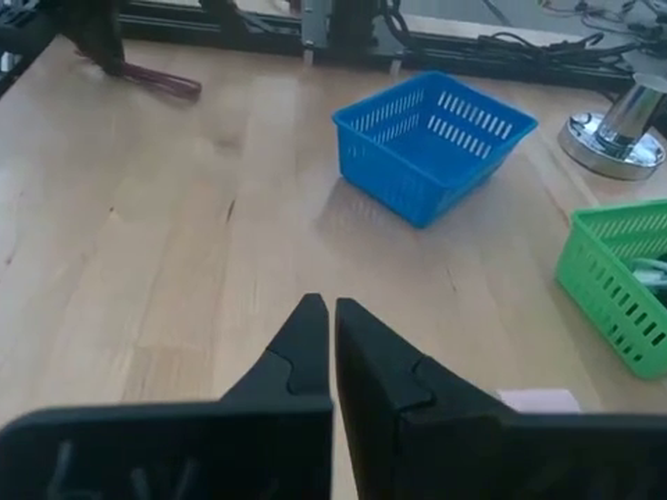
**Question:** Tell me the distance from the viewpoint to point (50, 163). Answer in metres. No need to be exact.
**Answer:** Its depth is about 0.35 m.

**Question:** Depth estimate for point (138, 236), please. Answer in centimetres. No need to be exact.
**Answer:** Close to 31 cm.

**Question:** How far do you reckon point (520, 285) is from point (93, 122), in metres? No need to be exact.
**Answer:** About 0.39 m apart.

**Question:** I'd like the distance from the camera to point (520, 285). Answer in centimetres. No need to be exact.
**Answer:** Maybe 34 cm.

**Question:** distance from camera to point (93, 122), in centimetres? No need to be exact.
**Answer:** Around 40 cm.

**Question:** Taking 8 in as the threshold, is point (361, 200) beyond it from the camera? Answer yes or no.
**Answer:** yes

